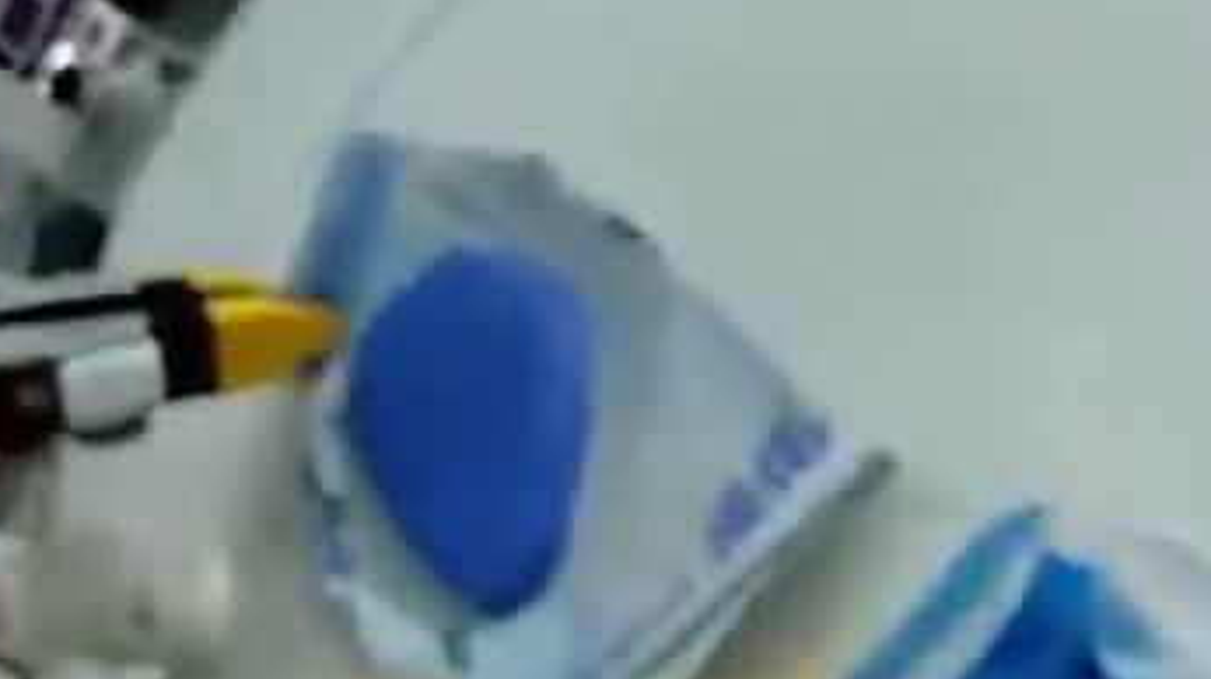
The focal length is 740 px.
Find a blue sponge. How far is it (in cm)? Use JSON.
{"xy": [467, 383], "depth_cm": 18.5}
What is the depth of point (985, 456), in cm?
10.4
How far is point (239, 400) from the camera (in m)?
0.330
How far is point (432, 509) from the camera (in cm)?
18.0
